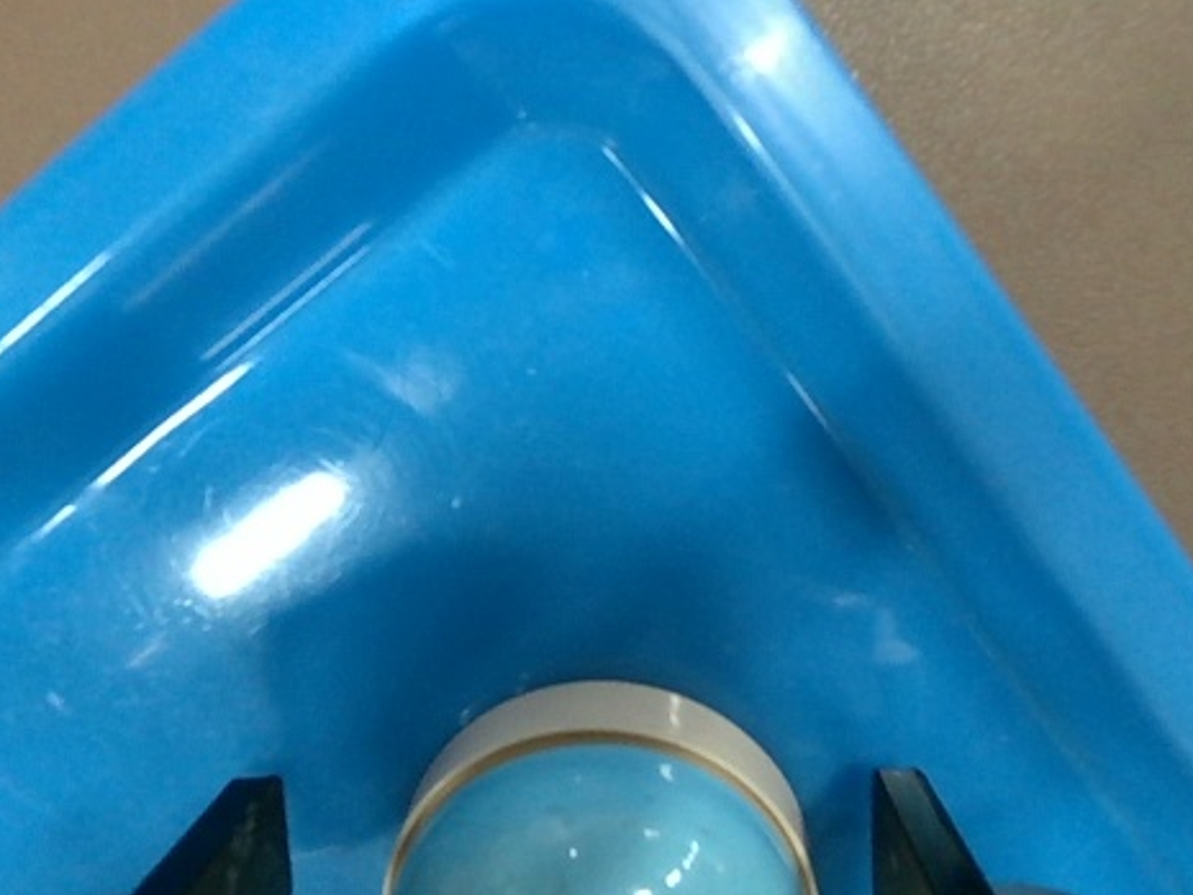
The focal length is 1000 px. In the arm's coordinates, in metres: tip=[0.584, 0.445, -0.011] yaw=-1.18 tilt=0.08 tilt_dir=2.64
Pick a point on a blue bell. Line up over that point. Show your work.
Blue bell: at (601, 888)
Where the gripper would land: (579, 790)
Offset right in the picture ≈ 0.008 m
Offset up in the picture ≈ 0.013 m (measured in the arm's xy plane; from this camera angle, the point appears below the landing spot)
Picture right, in the arm's axes = (cos(yaw), sin(yaw)) = (cos(-1.18), sin(-1.18)) = (0.381, -0.925)
Picture up, in the arm's axes = (-sin(yaw), cos(yaw)) = (0.925, 0.381)
Move = offset right · picture right + offset up · picture up = 0.008 · (0.381, -0.925) + 0.013 · (0.925, 0.381) = (0.015, -0.002) m
Goal = tip + move = (0.584, 0.445) + (0.015, -0.002) = (0.599, 0.443) m
Length of the move = √(0.015² + (-0.002)²) = 0.015 m
Already lined up (within 0.02 m)? 0.015 < 0.02, so yes
